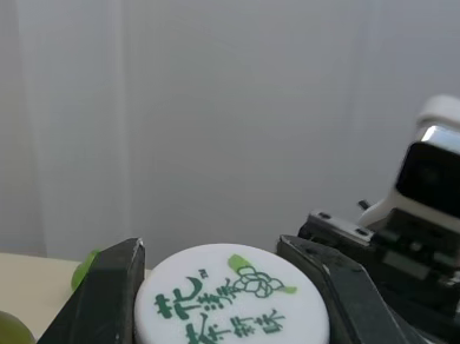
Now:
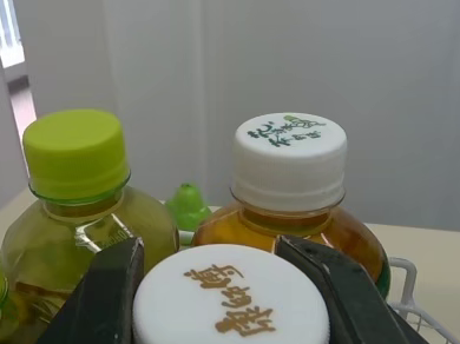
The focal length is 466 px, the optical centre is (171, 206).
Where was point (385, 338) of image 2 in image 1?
on the gripper
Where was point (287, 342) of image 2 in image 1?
on the gripper
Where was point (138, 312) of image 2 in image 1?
on the gripper
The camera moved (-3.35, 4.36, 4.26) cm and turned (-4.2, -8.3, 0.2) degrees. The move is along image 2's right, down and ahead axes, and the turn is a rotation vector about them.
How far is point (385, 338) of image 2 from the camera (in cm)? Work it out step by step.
In image 1: it moves with the camera, so can't triangulate
Depth by eye ~ 6.2 cm
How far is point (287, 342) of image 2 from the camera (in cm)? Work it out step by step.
In image 1: it moves with the camera, so can't triangulate
Depth by eye ~ 6.5 cm
